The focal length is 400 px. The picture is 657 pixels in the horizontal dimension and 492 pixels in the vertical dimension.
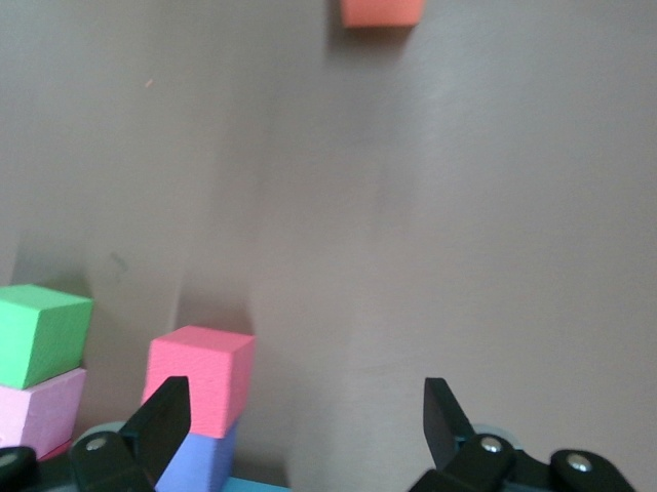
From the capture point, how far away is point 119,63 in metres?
0.342

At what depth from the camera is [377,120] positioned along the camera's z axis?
1.074 feet

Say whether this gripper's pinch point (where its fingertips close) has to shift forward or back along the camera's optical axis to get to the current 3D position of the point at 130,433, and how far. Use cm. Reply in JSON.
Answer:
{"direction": "back", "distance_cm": 5.0}

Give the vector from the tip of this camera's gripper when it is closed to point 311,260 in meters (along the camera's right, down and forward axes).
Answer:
(-0.006, -0.054, 0.165)

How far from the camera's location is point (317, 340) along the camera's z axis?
0.327 m

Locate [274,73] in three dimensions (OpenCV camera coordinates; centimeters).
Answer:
(-4.8, -14.9, 33.3)

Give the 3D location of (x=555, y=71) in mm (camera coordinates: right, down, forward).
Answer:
(181, -145, 319)

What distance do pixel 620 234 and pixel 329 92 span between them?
26.1 centimetres

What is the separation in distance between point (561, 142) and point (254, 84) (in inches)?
10.09

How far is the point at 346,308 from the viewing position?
32.6 centimetres

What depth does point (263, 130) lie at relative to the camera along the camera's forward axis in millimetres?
333

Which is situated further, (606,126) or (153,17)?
(153,17)

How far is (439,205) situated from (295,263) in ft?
0.418

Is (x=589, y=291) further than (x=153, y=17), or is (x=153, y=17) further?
(x=153, y=17)

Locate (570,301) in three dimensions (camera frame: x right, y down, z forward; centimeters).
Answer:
(19.0, 4.1, 31.5)

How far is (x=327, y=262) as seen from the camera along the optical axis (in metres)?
0.328

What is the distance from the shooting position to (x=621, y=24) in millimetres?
317

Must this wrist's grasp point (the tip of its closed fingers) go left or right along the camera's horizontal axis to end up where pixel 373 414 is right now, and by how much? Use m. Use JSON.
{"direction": "right", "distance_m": 0.044}

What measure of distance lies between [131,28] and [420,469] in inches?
17.55

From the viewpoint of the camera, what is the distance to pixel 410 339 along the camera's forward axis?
0.323 metres

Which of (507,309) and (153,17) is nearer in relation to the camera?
(507,309)

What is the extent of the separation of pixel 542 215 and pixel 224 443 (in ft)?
0.999

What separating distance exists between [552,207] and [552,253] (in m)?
0.037

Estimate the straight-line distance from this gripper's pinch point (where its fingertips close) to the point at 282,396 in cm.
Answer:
17.7

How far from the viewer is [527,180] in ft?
1.046
